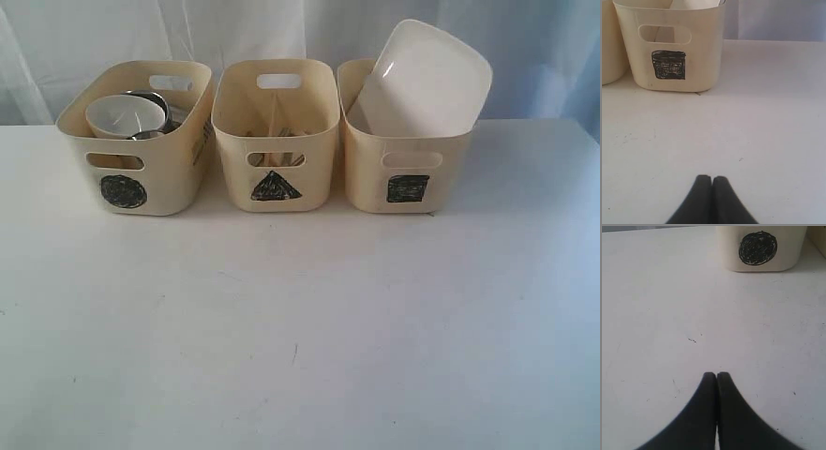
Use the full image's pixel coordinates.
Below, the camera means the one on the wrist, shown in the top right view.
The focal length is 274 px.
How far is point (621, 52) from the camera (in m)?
0.49
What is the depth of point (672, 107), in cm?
44.8
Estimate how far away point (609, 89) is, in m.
0.50
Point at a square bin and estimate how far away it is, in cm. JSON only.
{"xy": [670, 48], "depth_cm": 42.9}
